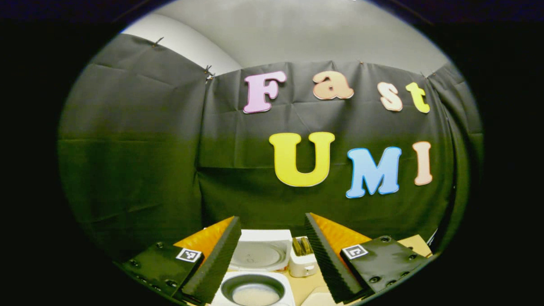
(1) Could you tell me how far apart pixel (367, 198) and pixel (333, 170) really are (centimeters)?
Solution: 30.4 cm
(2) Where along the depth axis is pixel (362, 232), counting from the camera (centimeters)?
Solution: 64.6 cm
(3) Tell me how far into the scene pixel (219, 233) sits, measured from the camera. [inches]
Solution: 4.1 in
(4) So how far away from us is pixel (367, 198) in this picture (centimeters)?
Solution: 67.1 cm
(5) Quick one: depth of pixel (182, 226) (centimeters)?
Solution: 69.3 cm
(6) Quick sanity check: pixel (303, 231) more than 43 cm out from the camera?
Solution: yes
